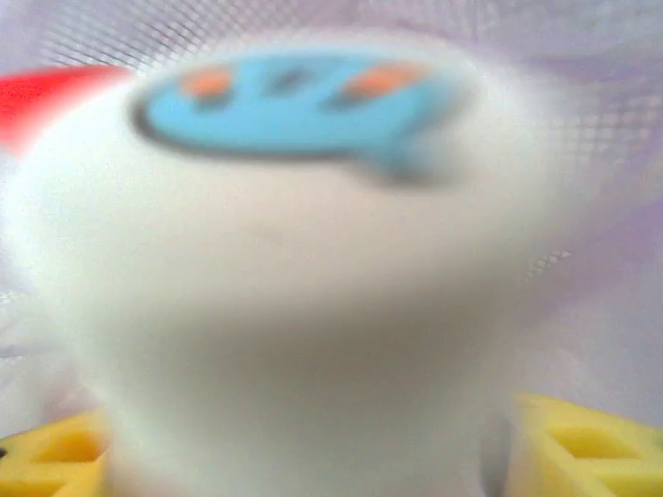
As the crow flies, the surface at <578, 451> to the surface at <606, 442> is 5mm.
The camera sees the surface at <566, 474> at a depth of 57mm.
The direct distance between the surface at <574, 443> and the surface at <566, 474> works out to 17mm.
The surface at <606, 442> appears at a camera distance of 68mm.
